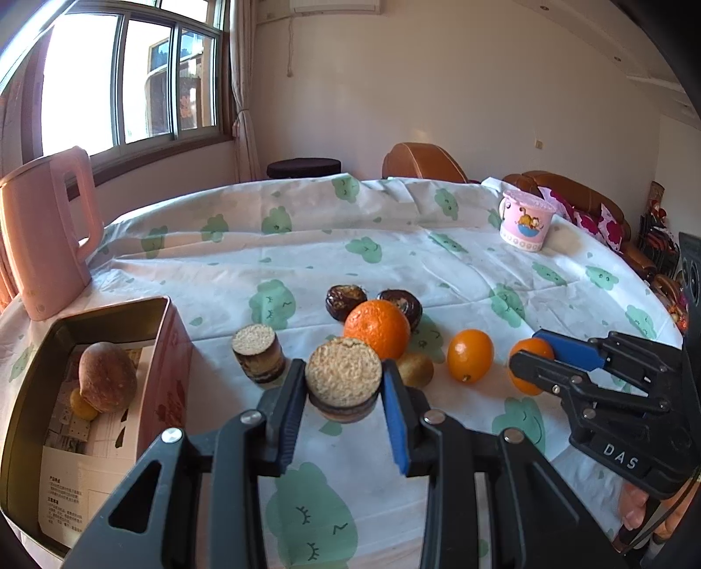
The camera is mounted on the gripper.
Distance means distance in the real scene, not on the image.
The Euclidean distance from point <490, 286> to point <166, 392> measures 31.5 centimeters.
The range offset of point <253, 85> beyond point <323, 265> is 145.7 centimeters.
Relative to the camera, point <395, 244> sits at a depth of 34.2 centimeters.
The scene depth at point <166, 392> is 12.8 centimeters.
